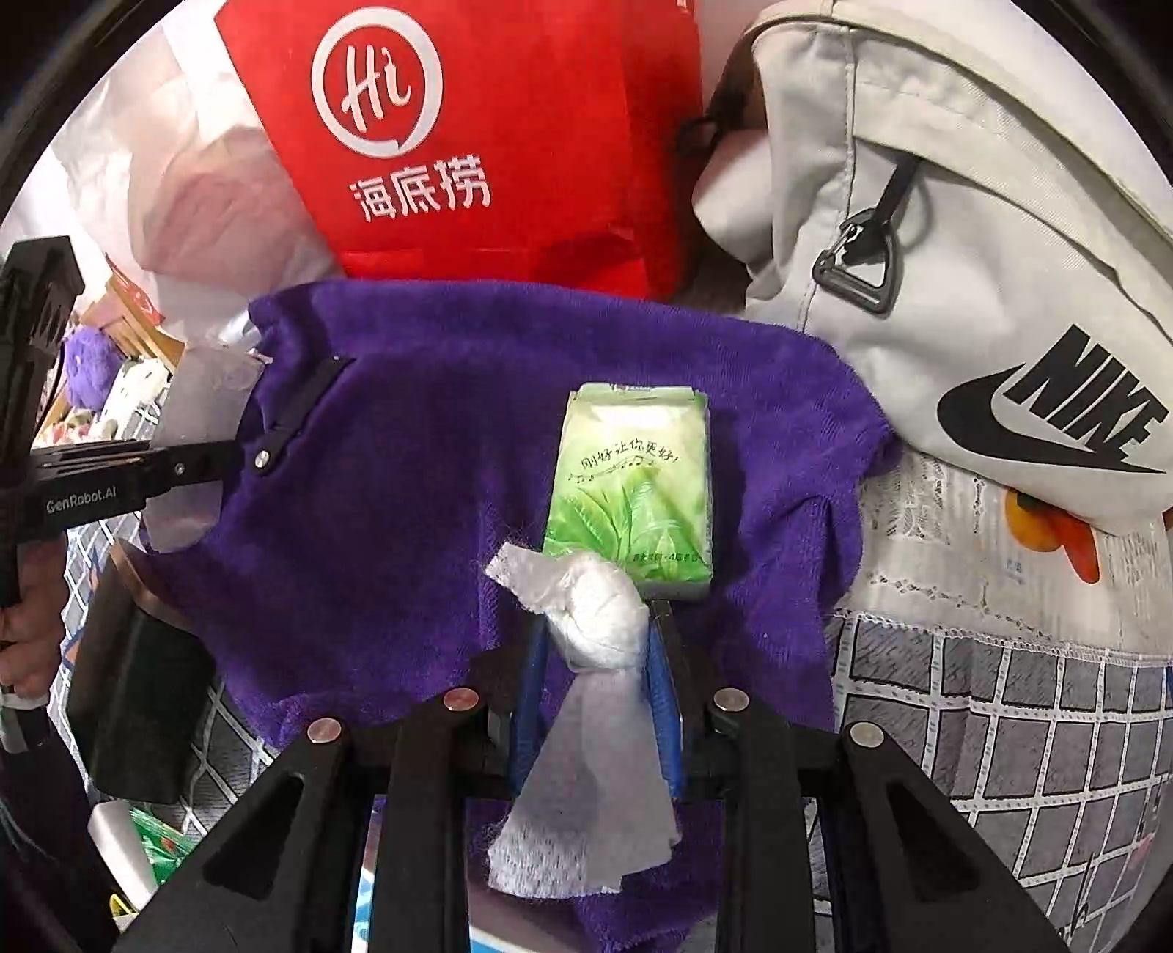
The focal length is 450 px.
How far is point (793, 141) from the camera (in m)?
0.115
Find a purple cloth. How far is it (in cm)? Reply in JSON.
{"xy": [336, 590], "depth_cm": 16.6}
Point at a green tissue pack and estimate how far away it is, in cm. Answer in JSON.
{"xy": [633, 498], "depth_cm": 13.9}
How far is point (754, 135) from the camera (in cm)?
13.9
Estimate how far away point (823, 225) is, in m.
0.131
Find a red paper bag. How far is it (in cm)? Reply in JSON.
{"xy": [441, 137], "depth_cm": 14.0}
